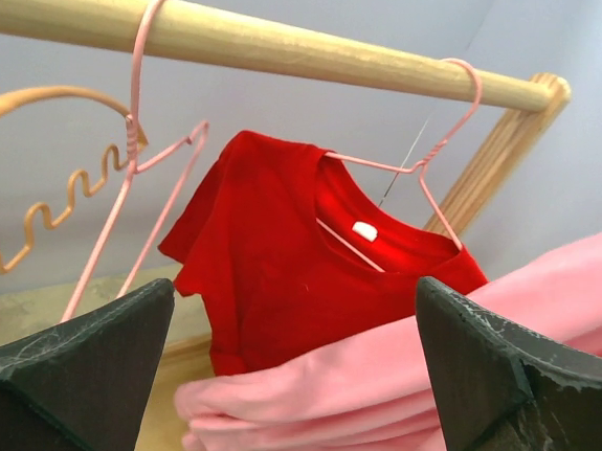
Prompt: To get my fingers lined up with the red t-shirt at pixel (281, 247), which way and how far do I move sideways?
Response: left by 3.4 cm

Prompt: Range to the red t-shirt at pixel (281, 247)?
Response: 51.1 cm

